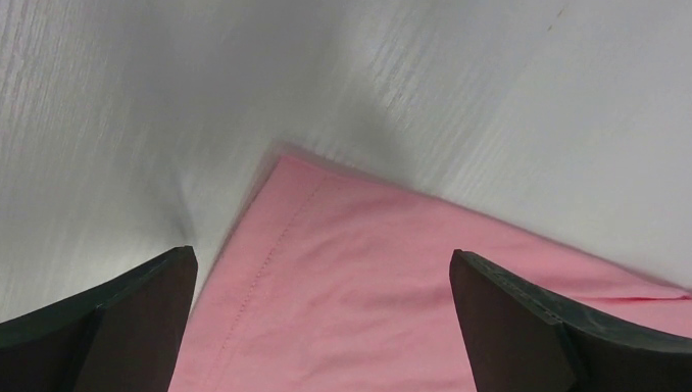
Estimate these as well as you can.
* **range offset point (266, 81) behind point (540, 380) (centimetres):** 4.1
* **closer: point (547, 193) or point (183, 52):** point (183, 52)
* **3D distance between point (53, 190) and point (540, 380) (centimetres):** 14.0
